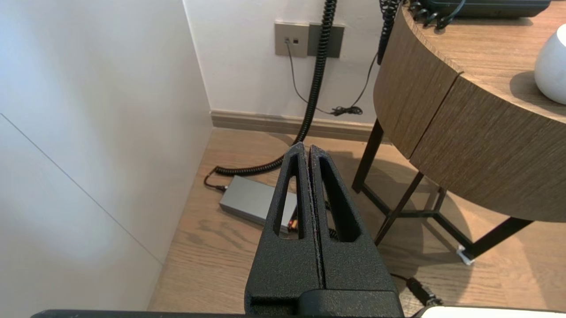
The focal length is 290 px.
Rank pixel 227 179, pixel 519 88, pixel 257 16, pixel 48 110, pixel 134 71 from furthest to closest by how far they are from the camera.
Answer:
pixel 227 179 > pixel 257 16 > pixel 134 71 > pixel 48 110 > pixel 519 88

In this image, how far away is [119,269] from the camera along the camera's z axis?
1.928 ft

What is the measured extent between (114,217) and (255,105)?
1.818 ft

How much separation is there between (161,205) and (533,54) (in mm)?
753

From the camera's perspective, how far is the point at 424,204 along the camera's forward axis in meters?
0.854

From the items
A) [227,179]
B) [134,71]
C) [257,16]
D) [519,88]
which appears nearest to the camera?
[519,88]

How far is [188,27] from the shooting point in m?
0.745

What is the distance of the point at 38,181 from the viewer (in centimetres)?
38.0

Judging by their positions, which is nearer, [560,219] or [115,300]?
[560,219]

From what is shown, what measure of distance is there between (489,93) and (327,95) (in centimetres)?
61.6

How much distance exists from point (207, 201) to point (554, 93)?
0.801m

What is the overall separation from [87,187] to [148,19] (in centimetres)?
35.0

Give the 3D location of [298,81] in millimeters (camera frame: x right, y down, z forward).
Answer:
(51, -242, 848)

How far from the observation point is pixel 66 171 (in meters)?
0.422

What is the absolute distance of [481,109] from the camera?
29.4 cm

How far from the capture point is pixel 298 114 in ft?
3.147

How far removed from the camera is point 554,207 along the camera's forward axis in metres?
0.330

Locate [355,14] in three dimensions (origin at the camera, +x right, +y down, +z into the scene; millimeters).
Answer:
(174, -350, 670)

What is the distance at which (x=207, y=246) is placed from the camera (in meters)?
0.801

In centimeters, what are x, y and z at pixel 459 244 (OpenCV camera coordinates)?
(49.6, 22.6, 78.9)

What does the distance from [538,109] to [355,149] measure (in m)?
0.745

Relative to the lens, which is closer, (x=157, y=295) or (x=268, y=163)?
(x=157, y=295)

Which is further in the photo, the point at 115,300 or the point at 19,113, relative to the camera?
the point at 115,300
